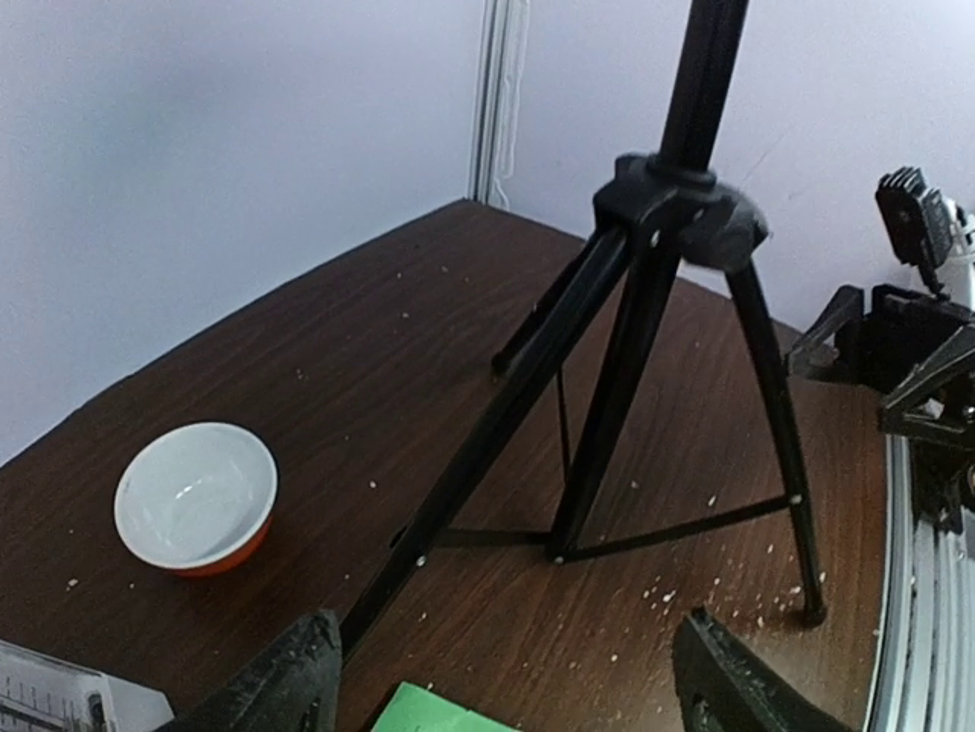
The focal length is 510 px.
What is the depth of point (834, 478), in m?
0.421
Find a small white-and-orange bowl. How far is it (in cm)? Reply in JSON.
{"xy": [194, 496], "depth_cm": 31.9}
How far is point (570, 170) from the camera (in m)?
0.757
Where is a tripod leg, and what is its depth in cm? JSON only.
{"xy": [658, 278], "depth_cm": 19.0}
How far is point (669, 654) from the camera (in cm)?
29.1
